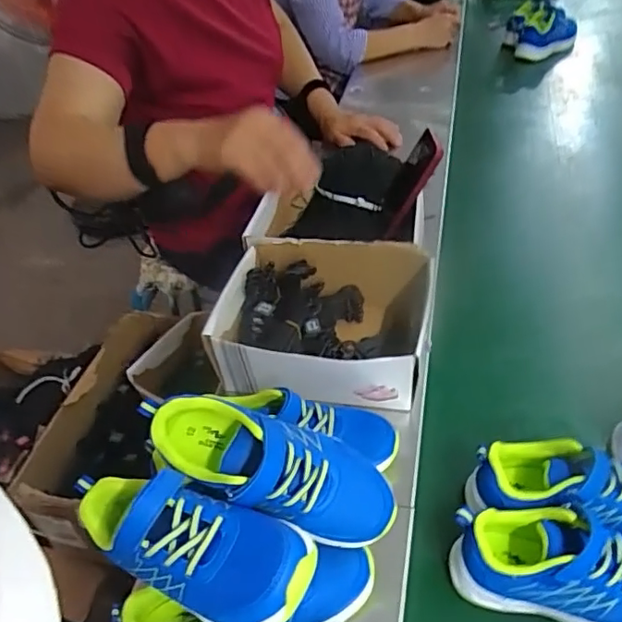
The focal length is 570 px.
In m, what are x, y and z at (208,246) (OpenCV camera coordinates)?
(-0.186, -0.113, 1.067)

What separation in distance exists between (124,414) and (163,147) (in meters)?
0.63

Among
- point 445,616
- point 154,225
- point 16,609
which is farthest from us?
point 154,225

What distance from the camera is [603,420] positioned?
61.2 cm

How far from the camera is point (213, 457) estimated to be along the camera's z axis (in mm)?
470

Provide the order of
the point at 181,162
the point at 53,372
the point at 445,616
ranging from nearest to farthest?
the point at 445,616
the point at 181,162
the point at 53,372

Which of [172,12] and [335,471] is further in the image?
[172,12]

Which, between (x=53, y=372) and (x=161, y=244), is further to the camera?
(x=53, y=372)

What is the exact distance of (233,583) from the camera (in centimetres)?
35.4

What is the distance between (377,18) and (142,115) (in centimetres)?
88.6

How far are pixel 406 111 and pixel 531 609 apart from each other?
1198 mm

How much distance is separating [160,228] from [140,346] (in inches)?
9.04

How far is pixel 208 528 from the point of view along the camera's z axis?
37.9 centimetres

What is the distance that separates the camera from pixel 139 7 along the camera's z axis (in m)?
0.81

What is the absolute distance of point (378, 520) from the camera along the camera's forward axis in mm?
430

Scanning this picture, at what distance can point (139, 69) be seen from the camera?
2.831 ft

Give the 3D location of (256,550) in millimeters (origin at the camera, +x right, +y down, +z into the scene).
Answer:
(-36, 159, 361)

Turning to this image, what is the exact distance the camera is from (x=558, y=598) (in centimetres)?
43.3

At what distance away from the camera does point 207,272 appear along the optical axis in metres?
1.14

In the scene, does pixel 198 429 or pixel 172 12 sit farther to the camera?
pixel 172 12

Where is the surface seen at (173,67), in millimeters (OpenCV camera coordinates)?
(-195, -341, 865)

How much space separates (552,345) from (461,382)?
0.13 m

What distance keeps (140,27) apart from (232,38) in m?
0.16
